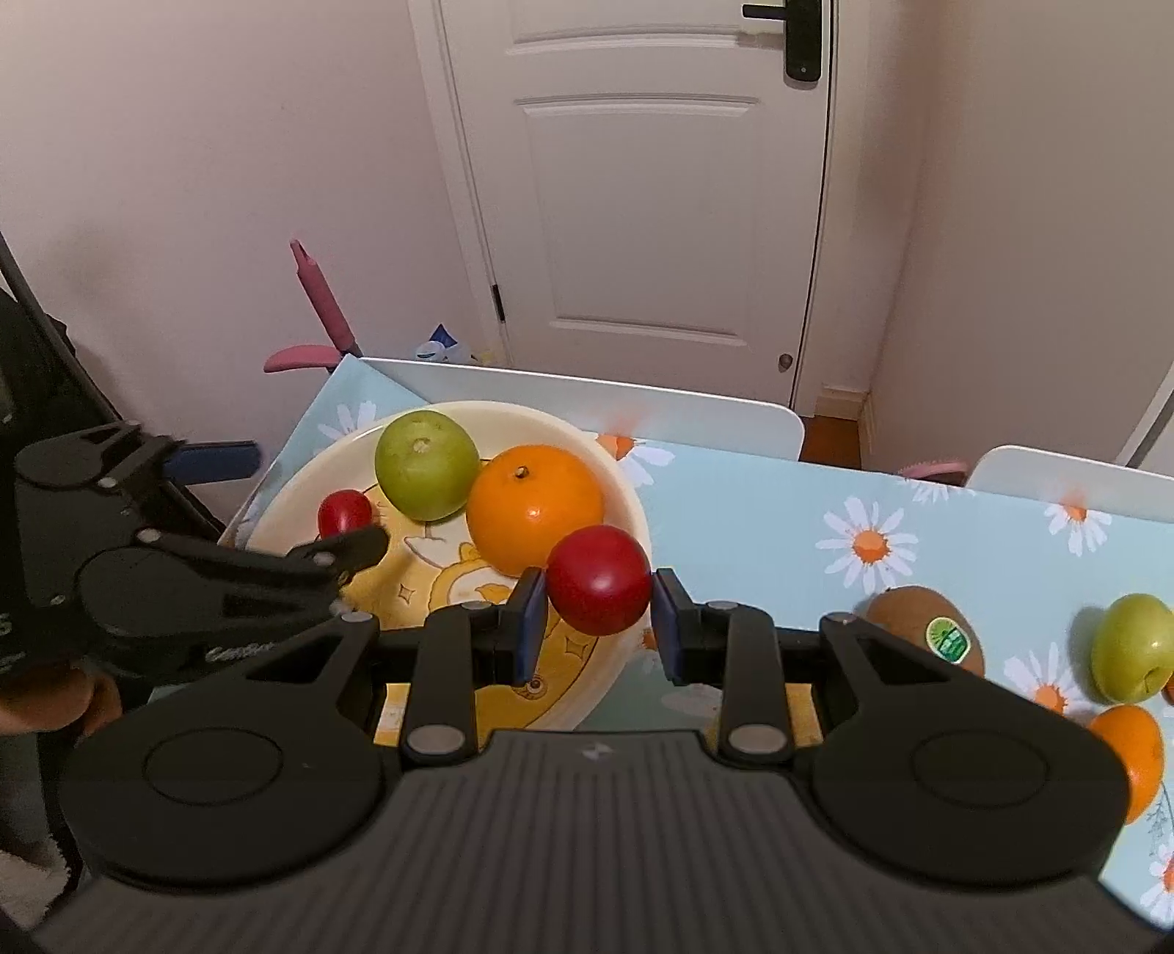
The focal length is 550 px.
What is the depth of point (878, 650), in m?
0.078
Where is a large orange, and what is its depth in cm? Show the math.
Location: (532, 494)
Edges: (476, 546), (582, 462)
Size in pixels = sqrt((582 - 476)^2 + (546 - 462)^2) = 135 px
Real size: about 5.9 cm
Distance = focal length * real size / size in pixels = 550 * 5.9 / 135 = 24.0 cm
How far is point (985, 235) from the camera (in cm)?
55.9
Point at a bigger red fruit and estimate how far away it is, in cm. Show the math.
Location: (596, 571)
Edges: (591, 526), (606, 634)
Size in pixels = sqrt((606 - 591)^2 + (634 - 526)^2) = 109 px
Real size: about 2.9 cm
Distance = focal length * real size / size in pixels = 550 * 2.9 / 109 = 14.6 cm
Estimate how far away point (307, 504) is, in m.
0.269
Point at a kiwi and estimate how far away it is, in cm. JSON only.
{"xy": [915, 614], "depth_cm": 18.6}
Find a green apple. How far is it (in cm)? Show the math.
Location: (425, 459)
Edges: (401, 512), (449, 417)
Size in pixels = sqrt((449 - 401)^2 + (512 - 417)^2) = 106 px
Real size: about 5.2 cm
Distance = focal length * real size / size in pixels = 550 * 5.2 / 106 = 27.0 cm
